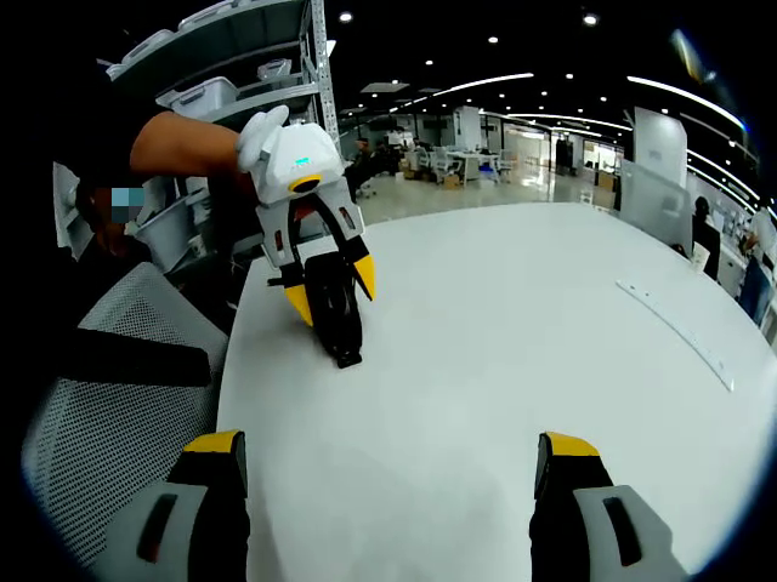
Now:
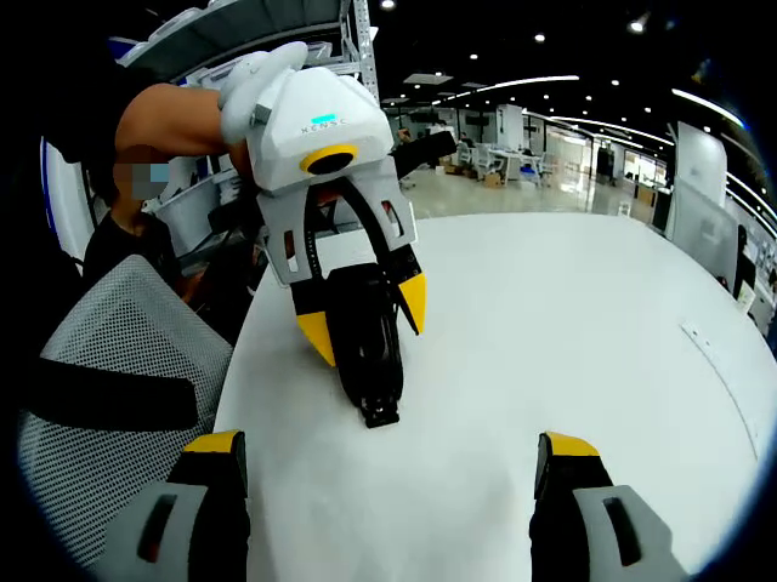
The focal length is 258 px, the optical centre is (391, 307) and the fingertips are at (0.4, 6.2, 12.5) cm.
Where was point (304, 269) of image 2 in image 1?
[289, 256]
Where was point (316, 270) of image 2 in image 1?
[297, 257]
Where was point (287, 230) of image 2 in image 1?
[277, 230]
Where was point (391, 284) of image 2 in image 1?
[349, 265]
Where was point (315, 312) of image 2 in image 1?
[297, 285]
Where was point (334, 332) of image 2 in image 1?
[312, 298]
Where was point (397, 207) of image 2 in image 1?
[350, 211]
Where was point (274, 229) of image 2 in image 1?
[268, 230]
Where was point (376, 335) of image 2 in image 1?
[341, 295]
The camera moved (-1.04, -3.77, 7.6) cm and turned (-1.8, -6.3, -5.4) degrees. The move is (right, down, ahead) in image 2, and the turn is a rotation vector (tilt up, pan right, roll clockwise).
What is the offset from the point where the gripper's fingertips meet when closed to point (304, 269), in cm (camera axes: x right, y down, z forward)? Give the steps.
Same point in image 1: (289, 256)
Lens distortion: too large to triangulate
Estimated depth ≈ 16.0 cm
Right of the camera ≈ -5.7 cm
Down from the camera ≈ -2.5 cm
From the fingertips = (right, down, depth) - fingertips = (-5.7, -2.5, 16.0) - (0.4, 6.2, 12.5) = (-6.1, -8.7, 3.5) cm
Between the fingers? no
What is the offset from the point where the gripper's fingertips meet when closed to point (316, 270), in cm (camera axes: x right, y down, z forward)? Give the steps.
Same point in image 1: (297, 257)
Lens distortion: too large to triangulate
Estimated depth ≈ 16.8 cm
Right of the camera ≈ -5.1 cm
Down from the camera ≈ -2.5 cm
From the fingertips = (right, down, depth) - fingertips = (-5.1, -2.5, 16.8) - (0.4, 6.2, 12.5) = (-5.5, -8.7, 4.3) cm
Between the fingers? no
